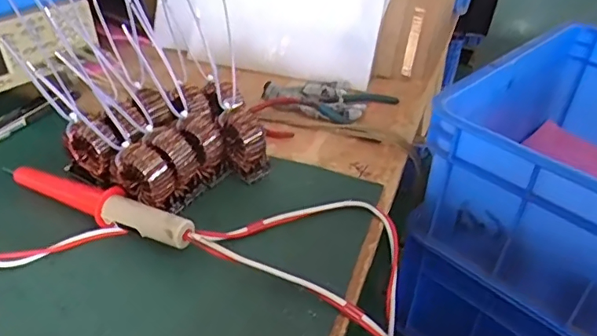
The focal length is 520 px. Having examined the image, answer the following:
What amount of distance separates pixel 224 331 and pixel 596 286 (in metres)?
0.387

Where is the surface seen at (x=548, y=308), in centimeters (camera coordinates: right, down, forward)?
(28.1, 15.8, 58.5)

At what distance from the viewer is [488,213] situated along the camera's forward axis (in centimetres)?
59.3

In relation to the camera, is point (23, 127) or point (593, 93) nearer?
point (23, 127)

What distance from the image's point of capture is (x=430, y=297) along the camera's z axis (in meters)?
0.710

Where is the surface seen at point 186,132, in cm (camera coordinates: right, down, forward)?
(-12.3, -3.9, 56.9)

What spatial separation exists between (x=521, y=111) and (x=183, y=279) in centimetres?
65.8

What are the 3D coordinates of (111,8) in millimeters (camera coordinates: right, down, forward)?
(-262, -224, 727)

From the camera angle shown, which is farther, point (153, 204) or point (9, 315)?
point (153, 204)

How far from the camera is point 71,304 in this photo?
470 millimetres

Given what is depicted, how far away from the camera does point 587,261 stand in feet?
1.752

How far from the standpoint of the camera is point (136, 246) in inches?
20.48

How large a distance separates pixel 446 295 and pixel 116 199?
0.432m

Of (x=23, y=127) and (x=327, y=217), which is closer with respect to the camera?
(x=327, y=217)

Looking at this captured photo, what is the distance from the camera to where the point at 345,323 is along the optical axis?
479mm

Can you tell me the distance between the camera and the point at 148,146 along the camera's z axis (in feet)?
1.797

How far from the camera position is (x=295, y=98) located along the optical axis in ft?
2.380

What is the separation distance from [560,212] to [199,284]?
361mm

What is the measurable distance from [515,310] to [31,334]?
51.1 centimetres

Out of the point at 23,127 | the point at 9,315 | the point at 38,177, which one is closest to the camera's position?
the point at 9,315

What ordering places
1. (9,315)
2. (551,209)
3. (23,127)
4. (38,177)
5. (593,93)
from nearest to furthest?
1. (9,315)
2. (551,209)
3. (38,177)
4. (23,127)
5. (593,93)

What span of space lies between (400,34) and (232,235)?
37.1 cm

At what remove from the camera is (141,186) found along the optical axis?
1.758 ft
